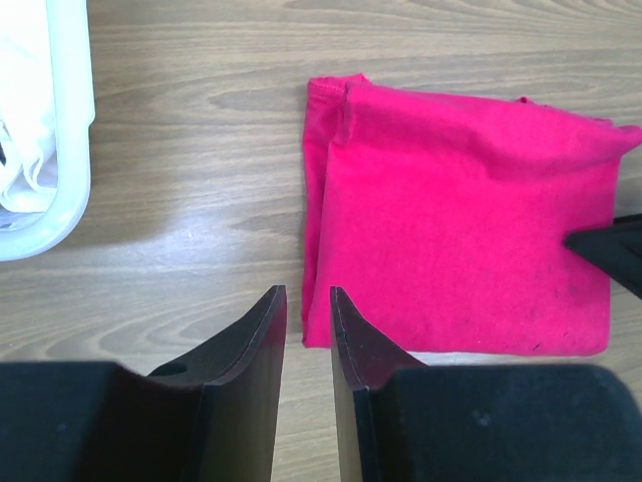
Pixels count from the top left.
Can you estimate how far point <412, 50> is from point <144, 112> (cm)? 21.1
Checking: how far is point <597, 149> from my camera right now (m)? 0.276
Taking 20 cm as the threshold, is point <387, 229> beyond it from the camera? Yes.
